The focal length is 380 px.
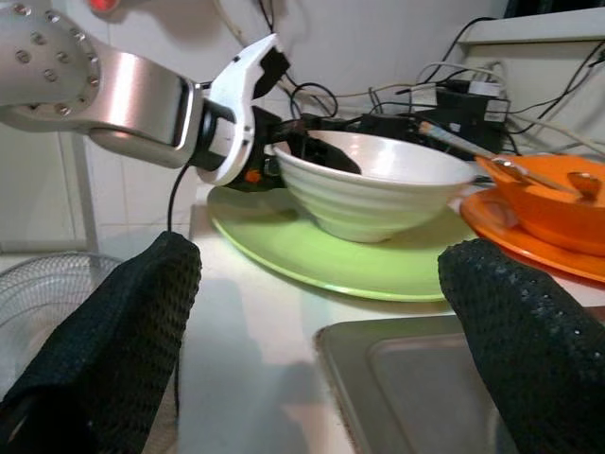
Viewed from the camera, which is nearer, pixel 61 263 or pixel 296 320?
pixel 296 320

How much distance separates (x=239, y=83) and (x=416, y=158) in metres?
0.17

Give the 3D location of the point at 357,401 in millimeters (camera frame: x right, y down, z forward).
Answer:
(25, 78, 164)

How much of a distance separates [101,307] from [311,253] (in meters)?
0.21

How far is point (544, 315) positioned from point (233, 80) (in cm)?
25.4

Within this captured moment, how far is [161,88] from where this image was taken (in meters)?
0.22

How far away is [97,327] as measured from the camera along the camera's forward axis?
6.2 centimetres

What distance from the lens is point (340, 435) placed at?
15.1 centimetres

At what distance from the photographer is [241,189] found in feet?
0.97

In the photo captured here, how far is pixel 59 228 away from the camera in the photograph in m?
0.88

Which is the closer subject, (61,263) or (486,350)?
(486,350)

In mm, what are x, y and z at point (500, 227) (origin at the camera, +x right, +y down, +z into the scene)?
(192, 5, 358)

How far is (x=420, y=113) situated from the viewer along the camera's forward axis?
693 millimetres

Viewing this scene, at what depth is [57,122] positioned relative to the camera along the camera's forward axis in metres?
0.20

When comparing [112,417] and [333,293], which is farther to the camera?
[333,293]

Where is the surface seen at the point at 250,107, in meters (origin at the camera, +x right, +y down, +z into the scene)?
(-0.034, -0.079, 0.260)

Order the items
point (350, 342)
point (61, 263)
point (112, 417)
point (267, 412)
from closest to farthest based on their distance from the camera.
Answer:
1. point (112, 417)
2. point (267, 412)
3. point (350, 342)
4. point (61, 263)

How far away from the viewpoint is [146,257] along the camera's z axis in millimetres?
83

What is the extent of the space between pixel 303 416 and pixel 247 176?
0.556 ft

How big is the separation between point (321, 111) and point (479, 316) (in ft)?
2.47

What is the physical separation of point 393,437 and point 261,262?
126 millimetres

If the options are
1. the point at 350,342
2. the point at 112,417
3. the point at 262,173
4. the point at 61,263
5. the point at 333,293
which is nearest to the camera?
the point at 112,417

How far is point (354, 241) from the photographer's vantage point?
0.30 metres
